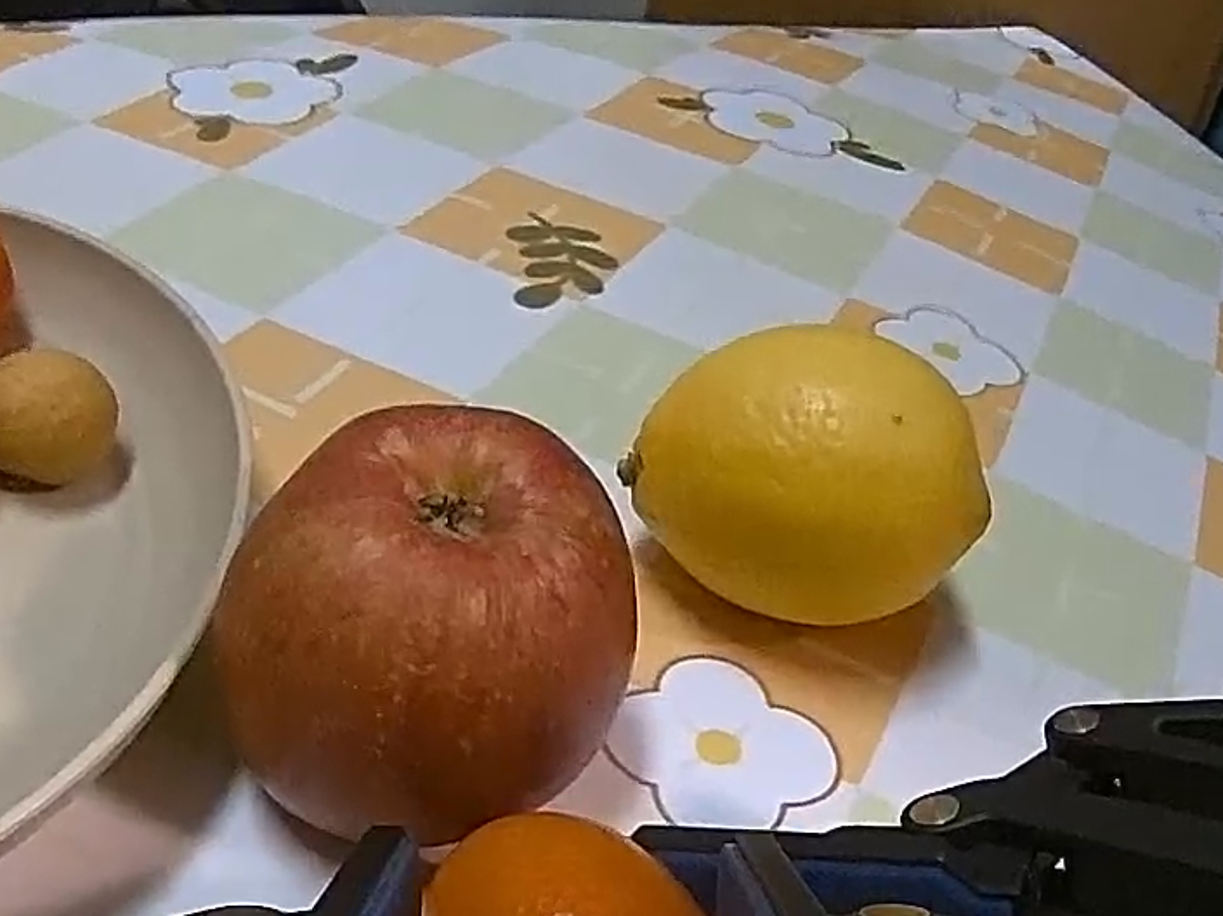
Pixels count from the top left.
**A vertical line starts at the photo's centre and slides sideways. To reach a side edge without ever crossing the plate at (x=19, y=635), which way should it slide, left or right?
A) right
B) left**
A

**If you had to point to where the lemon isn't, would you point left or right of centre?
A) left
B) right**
A

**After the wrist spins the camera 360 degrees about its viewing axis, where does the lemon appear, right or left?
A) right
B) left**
A

